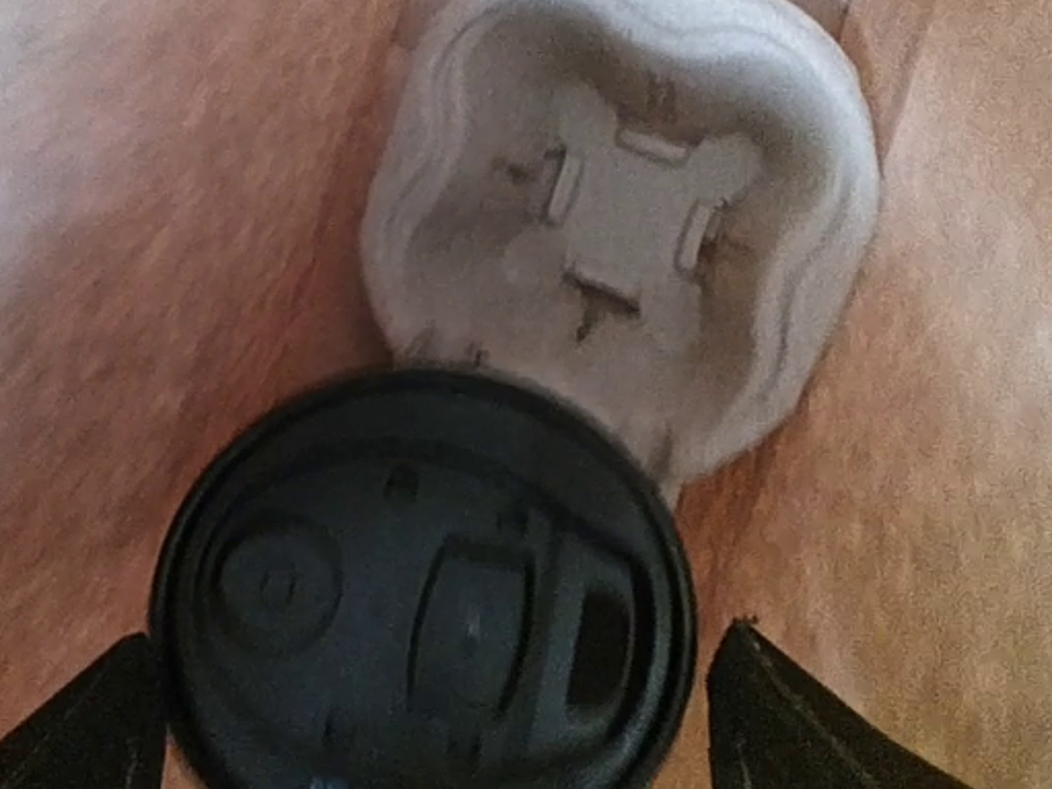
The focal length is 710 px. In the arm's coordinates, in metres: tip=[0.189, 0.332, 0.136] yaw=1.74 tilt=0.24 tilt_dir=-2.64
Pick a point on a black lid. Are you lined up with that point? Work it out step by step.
Black lid: pixel (421, 614)
Going straight down, the gripper lands at: (437, 681)
Gap right in the image ≈ -0.001 m
Gap up in the image ≈ 0.015 m
Image right, in the arm's axes = (cos(yaw), sin(yaw)) = (cos(1.74), sin(1.74)) = (-0.168, 0.986)
Image up, in the arm's axes = (-sin(yaw), cos(yaw)) = (-0.986, -0.168)
Move = gap right · image right + gap up · image up = -0.001 · (-0.168, 0.986) + 0.015 · (-0.986, -0.168) = (-0.015, -0.004) m
Target = tip + move = (0.189, 0.332) + (-0.015, -0.004) = (0.174, 0.328) m
Length of the move = √((-0.015)² + (-0.004)²) = 0.016 m
Lined up (within 0.02 m)? 0.016 < 0.02, so yes
